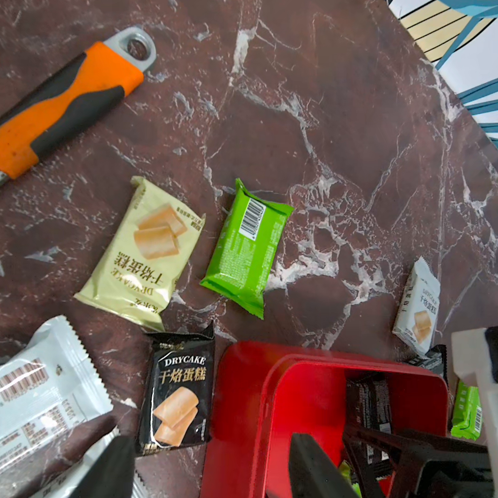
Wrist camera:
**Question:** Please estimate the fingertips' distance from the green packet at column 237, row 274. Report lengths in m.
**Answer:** 0.126 m

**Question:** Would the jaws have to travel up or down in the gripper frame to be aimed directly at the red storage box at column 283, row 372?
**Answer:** down

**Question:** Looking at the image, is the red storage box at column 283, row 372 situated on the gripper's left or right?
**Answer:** right

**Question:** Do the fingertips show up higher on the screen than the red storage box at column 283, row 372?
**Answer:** no

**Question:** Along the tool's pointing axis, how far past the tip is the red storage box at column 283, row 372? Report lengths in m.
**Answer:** 0.066 m

